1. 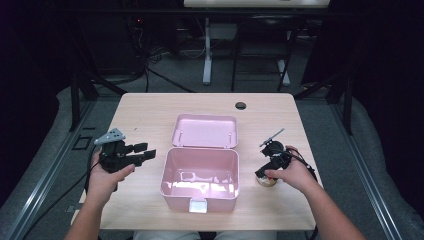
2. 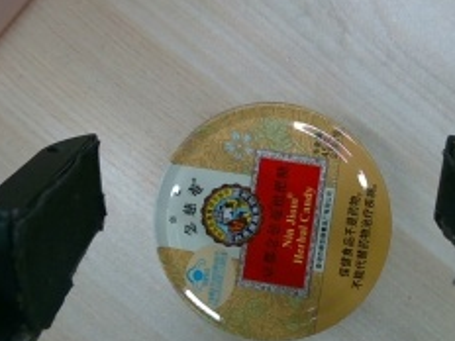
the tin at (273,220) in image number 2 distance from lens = 12.6 cm
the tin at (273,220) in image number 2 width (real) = 6.9 cm
